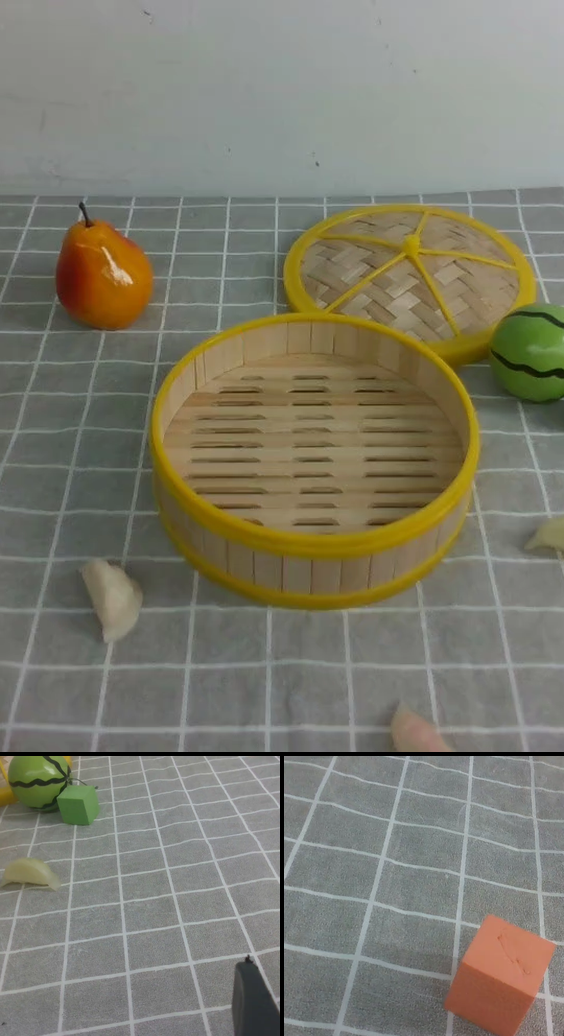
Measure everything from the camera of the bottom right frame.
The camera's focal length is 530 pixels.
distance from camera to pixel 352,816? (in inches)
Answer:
13.5 in.
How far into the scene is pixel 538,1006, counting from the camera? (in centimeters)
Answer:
It's 26.4 cm away.
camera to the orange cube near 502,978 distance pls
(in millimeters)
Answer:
Roughly 220 mm from the viewpoint.
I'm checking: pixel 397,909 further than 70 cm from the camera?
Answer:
Nope
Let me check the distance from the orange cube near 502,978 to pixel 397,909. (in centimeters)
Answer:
Estimated: 9.1 cm.
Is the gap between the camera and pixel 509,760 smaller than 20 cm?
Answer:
Nope
